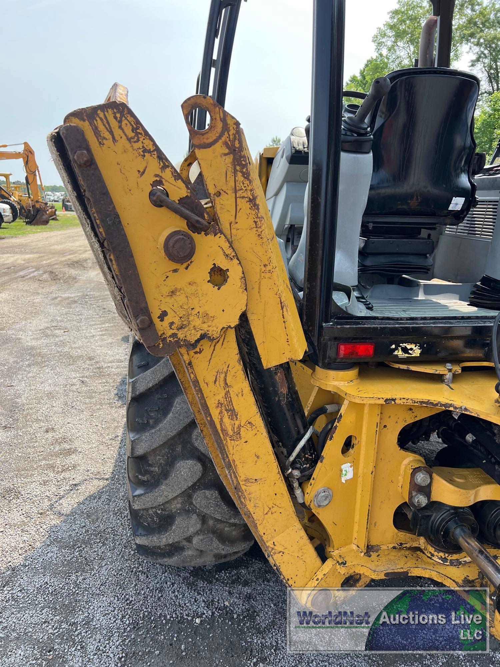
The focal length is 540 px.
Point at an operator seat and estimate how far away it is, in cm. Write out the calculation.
Position in the image: (417, 167)
Endpoints: (393, 273), (441, 69)
Size in pixels = sqrt((441 - 393)^2 + (273 - 69)^2) = 210 px
True size ≈ 86.8 cm
Depth = focal length * true size / size in pixels = 540 * 86.8 / 210 = 223.2 cm
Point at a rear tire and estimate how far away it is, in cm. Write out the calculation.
Position in the image: (174, 474)
Endpoints: (132, 342), (202, 564)
Size in pixels = sqrt((202 - 132)^2 + (564 - 342)^2) = 233 px
True size ≈ 94.3 cm
Depth = focal length * true size / size in pixels = 540 * 94.3 / 233 = 218.5 cm
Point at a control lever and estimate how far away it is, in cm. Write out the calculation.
Position in the image: (367, 106)
Endpoints: (350, 130), (386, 77)
Size in pixels = sqrt((386 - 350)^2 + (130 - 77)^2) = 64 px
True size ≈ 22.5 cm
Depth = focal length * true size / size in pixels = 540 * 22.5 / 64 = 189.8 cm
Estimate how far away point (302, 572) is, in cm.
205.2
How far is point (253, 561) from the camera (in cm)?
265.2
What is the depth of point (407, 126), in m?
2.173
